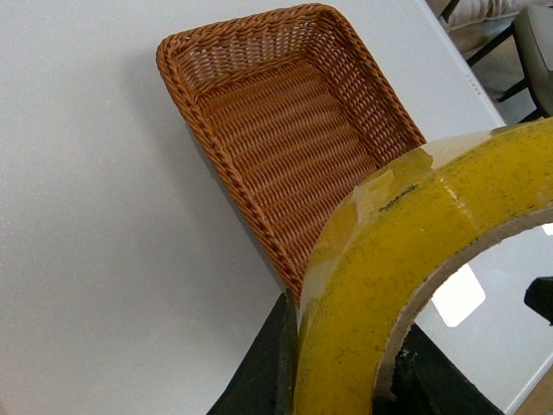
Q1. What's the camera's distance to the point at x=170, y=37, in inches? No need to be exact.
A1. About 15 in.

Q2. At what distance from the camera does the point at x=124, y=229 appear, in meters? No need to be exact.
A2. About 0.38 m.

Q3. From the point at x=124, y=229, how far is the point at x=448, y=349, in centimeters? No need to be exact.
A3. 37 cm or so.

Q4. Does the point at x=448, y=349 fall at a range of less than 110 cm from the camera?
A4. yes

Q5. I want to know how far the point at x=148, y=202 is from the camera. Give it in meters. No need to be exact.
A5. Estimated at 0.40 m.

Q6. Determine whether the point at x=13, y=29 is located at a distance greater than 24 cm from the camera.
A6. yes

